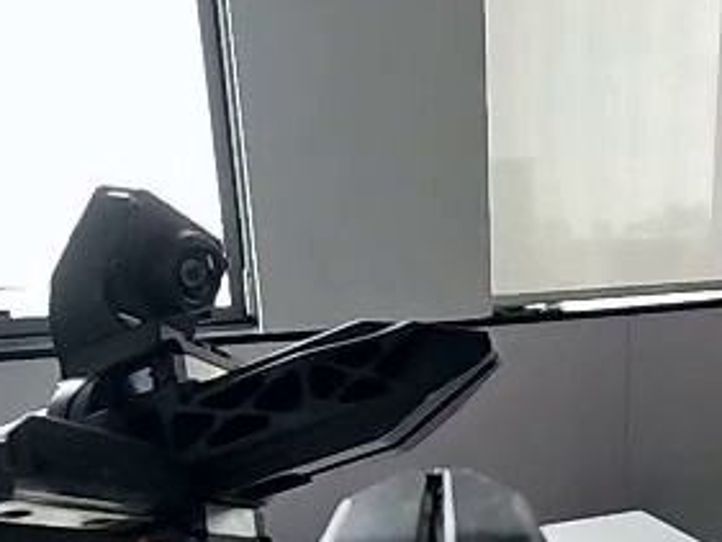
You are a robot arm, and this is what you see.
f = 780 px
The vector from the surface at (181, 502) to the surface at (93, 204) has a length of 93mm.
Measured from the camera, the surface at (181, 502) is 214mm away.
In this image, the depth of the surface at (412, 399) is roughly 195mm.
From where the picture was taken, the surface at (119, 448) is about 204mm away.
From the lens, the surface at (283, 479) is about 216mm away.
